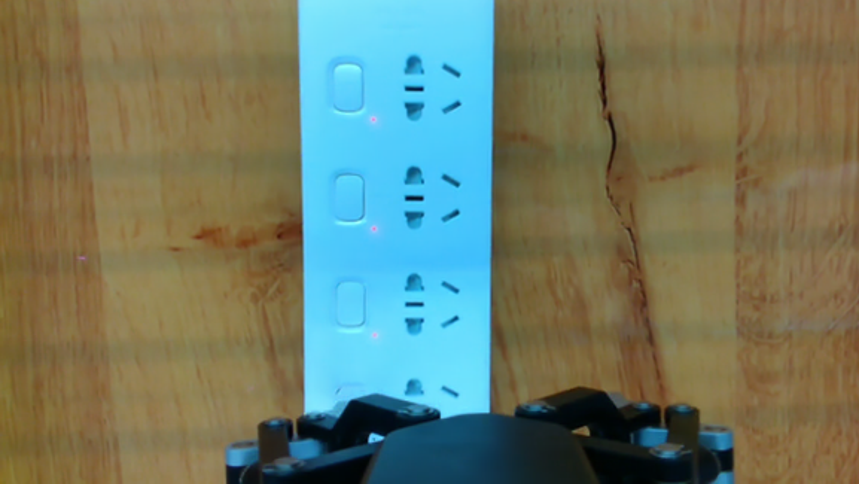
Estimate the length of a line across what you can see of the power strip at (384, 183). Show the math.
Actual size ≈ 7.3 cm
Edge pixels: (302, 183), (490, 183)
Size in the image = 490 - 302 = 188 px
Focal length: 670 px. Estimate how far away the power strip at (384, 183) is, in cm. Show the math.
Distance from the camera = focal length * actual size / size in the image = 670 * 7.3 / 188 = 26.0 cm
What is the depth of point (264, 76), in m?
0.282
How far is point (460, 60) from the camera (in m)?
0.257
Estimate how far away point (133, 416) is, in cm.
29.4
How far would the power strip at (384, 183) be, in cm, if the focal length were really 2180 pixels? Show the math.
Distance from the camera = focal length * actual size / size in the image = 2180 * 7.3 / 188 = 84.6 cm
